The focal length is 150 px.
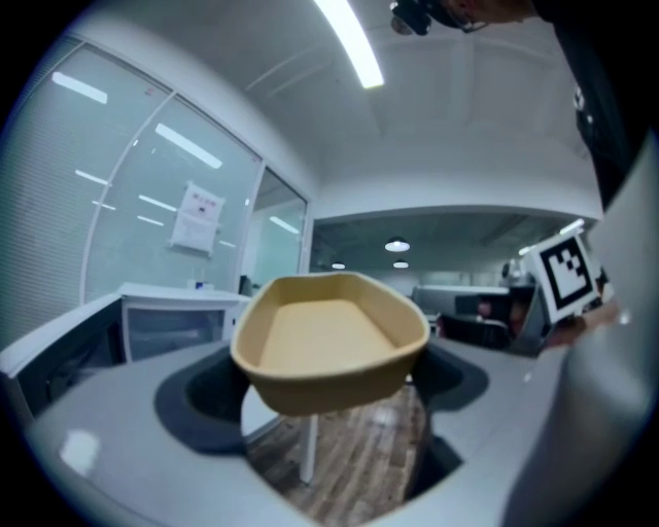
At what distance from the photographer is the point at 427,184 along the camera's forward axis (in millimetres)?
1634

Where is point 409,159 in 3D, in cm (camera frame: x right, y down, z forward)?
(109.9, -147.9, 180.0)

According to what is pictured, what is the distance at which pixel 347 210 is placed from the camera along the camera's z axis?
81.75 inches

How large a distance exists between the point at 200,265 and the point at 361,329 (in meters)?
1.273

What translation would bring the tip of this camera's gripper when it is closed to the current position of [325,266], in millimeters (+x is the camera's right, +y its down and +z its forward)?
(-198, 22, 5694)

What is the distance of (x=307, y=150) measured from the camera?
2.076 meters

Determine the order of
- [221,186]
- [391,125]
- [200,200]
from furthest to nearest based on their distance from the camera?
[391,125], [221,186], [200,200]

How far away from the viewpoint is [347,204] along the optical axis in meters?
2.094

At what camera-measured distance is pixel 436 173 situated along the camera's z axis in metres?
1.605

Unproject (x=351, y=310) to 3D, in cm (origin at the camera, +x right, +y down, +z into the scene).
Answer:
(2.1, 4.8, 15.5)

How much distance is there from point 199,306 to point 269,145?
186.9 cm

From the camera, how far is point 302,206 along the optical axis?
7.096 feet

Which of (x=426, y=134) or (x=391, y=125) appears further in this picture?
(x=391, y=125)

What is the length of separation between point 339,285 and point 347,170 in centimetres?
255.8

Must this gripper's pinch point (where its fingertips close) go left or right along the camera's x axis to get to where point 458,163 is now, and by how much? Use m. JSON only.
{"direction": "right", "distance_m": 1.668}

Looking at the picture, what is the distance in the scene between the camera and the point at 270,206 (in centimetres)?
180.8

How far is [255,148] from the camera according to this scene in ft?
4.176

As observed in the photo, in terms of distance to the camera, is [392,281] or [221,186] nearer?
[221,186]

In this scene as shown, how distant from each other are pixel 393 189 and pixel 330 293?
2093mm

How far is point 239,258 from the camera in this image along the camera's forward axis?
1233mm

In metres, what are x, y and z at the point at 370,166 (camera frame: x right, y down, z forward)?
(0.585, -1.466, 2.060)

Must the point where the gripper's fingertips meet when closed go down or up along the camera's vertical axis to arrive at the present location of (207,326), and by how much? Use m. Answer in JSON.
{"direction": "down", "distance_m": 0.181}

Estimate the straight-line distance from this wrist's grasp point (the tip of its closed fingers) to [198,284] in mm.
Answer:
999

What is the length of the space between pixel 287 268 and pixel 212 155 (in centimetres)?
152.3

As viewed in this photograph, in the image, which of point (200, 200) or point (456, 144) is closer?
point (200, 200)

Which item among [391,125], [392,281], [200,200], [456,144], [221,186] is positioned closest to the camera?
[200,200]

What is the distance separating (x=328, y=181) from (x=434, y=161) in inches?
62.52
